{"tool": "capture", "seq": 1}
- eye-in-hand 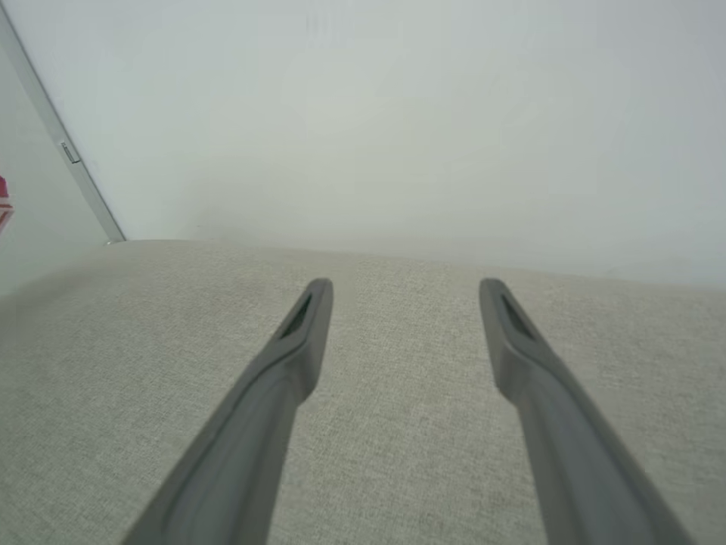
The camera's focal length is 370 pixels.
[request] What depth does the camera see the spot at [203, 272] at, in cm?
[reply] 45.9
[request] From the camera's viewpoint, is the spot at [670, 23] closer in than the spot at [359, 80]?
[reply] Yes
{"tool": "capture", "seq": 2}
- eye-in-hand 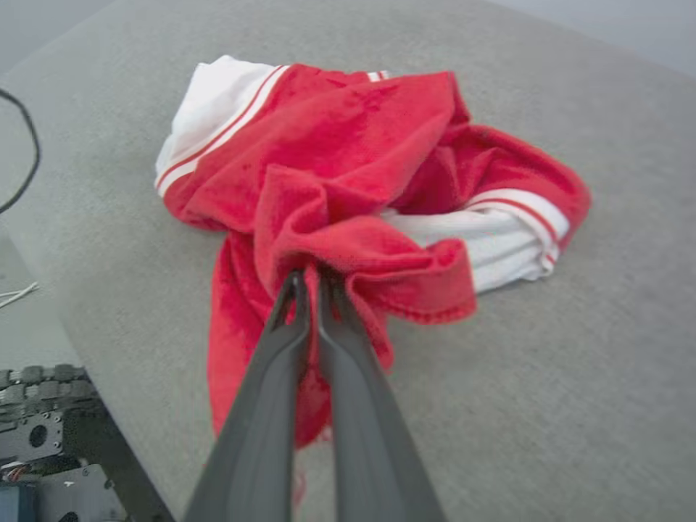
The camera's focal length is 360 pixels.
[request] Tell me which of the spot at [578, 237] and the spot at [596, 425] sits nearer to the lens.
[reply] spot at [596, 425]
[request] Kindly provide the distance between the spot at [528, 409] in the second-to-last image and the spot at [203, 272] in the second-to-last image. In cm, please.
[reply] 44.8
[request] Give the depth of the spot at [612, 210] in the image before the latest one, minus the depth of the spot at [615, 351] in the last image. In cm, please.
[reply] 24.7
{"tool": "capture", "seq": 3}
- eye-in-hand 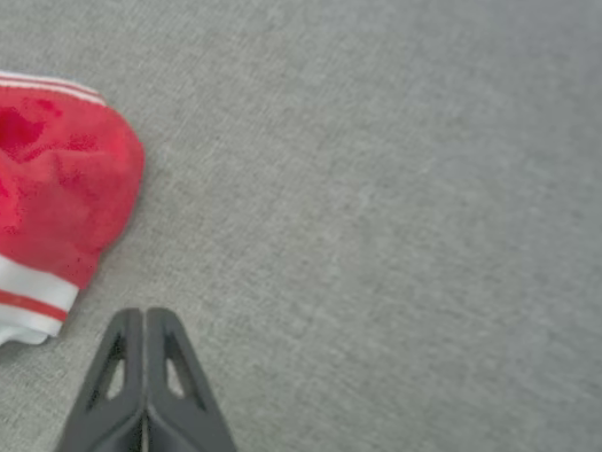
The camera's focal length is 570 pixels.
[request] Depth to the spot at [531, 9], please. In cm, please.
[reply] 26.1
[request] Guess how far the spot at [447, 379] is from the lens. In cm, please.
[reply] 17.7
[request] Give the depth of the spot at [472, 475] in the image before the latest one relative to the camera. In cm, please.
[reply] 17.5
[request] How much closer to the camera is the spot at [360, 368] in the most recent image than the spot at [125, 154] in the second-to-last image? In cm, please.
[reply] 9.8
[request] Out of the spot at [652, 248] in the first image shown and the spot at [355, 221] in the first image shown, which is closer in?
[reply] spot at [652, 248] in the first image shown
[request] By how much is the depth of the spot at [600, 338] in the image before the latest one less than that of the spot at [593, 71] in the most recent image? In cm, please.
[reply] 5.3
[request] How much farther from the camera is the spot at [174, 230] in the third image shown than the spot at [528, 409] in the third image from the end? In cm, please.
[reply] 11.1
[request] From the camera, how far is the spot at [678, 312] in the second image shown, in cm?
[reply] 20.1
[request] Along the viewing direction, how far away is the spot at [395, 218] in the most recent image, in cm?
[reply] 19.8
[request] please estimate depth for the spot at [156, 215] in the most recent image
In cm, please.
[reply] 18.3
